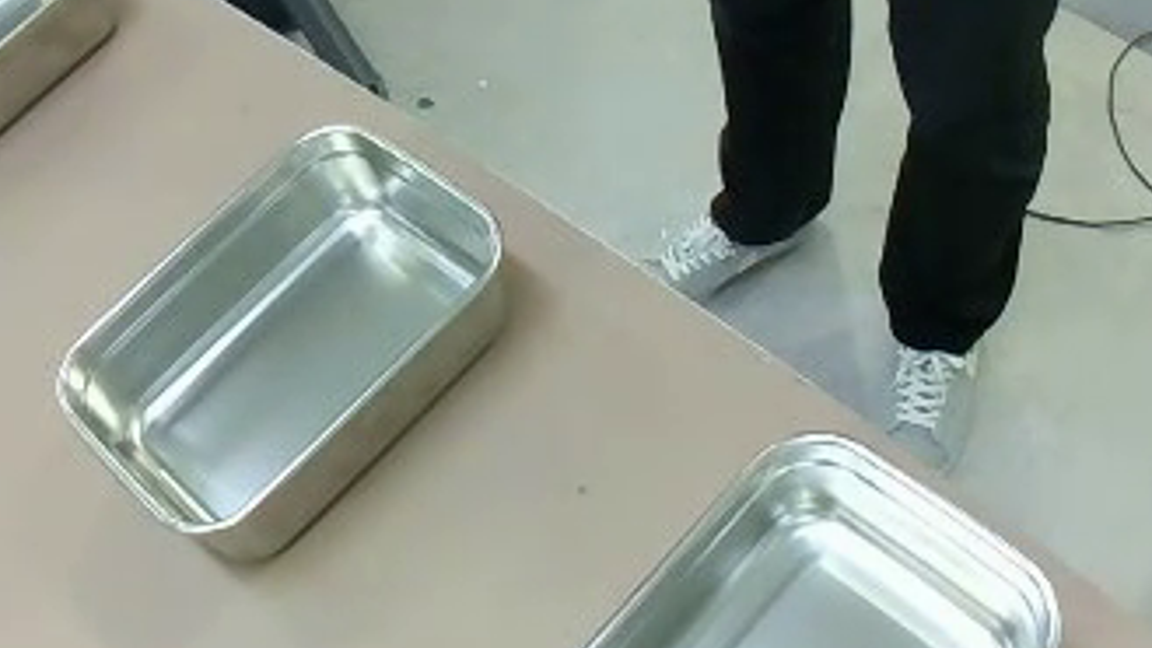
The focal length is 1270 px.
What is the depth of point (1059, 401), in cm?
137.9
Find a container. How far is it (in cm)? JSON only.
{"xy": [250, 376], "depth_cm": 57.8}
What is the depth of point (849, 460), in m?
0.429
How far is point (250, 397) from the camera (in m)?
0.573
